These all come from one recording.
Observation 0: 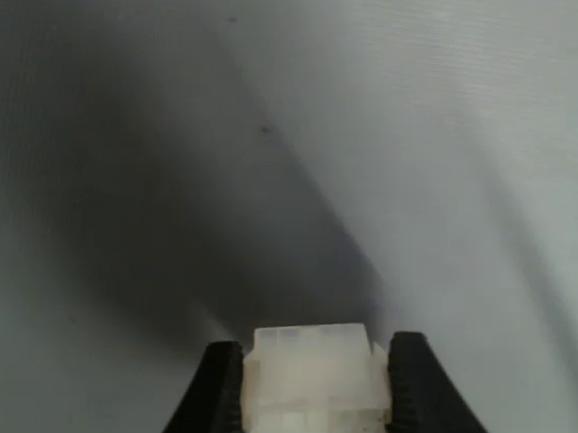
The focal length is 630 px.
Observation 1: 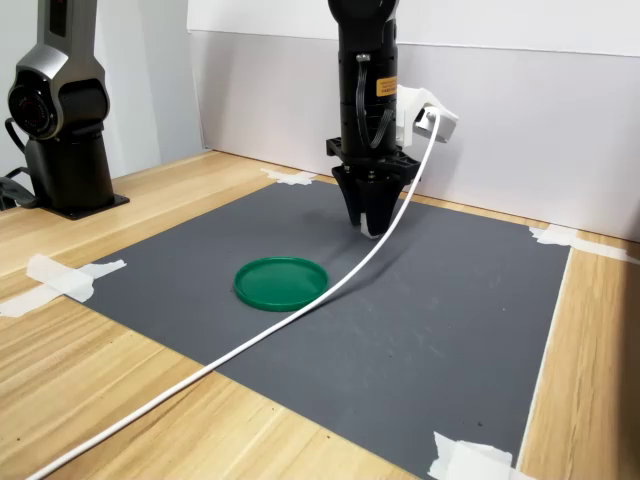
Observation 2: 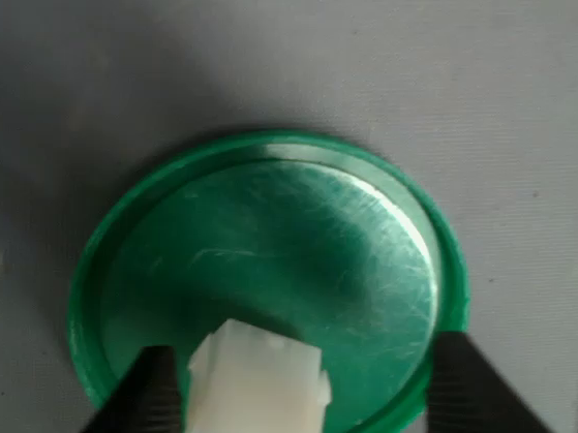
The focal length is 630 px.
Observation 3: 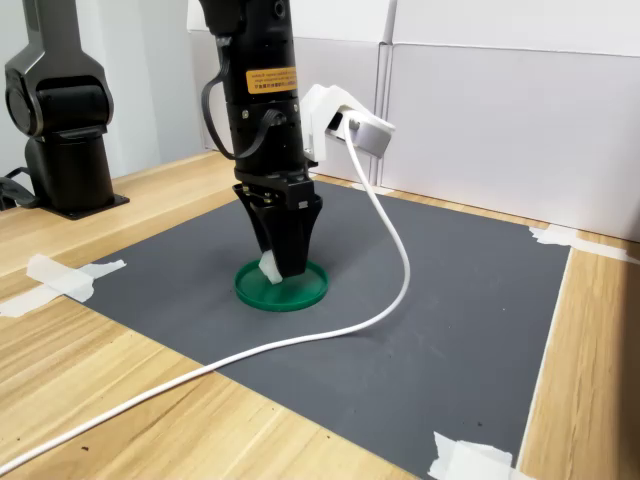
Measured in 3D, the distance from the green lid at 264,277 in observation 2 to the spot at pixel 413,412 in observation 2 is 5.4 cm.
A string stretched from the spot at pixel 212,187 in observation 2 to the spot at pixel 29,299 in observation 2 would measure 4.9 cm.
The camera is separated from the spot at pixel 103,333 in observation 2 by 14.7 cm.
